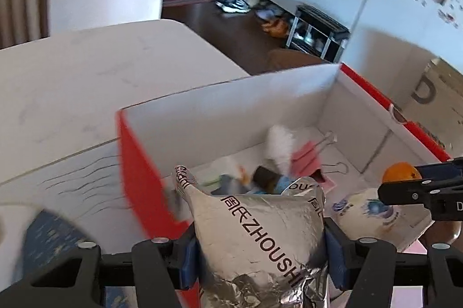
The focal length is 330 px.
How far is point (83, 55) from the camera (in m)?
0.464
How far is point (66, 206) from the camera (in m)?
0.290
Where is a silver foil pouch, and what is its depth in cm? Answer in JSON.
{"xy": [263, 252], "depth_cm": 10.9}
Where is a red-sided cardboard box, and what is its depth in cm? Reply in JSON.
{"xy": [194, 128], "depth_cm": 32.3}
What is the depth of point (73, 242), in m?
0.266
